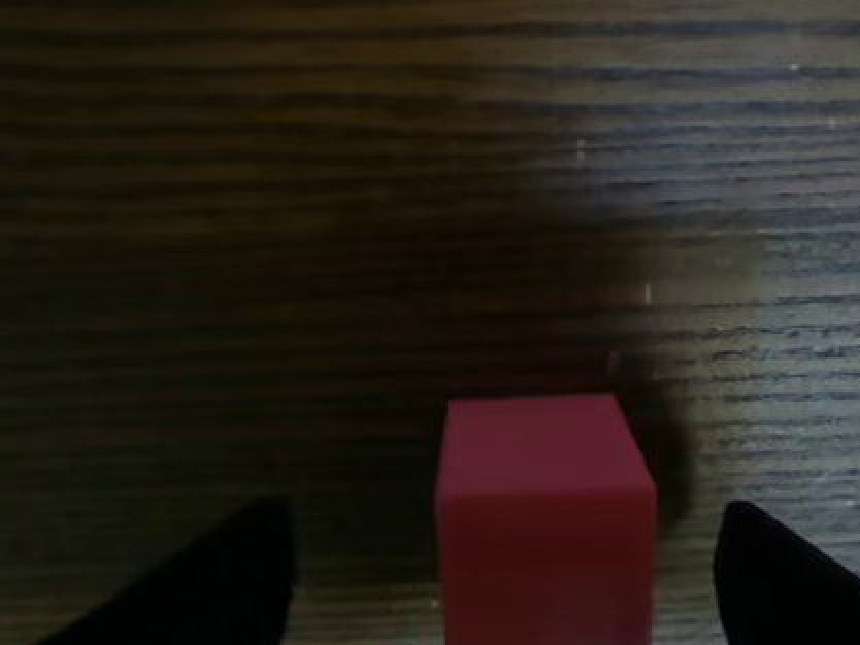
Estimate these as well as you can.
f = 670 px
Prompt: In the gripper's frame of reference, is the red cube seen at [543, 520] up or down from the jaws' axis, and how much, in centimetres? Answer in a sentence.
Response: Go 2 centimetres up.

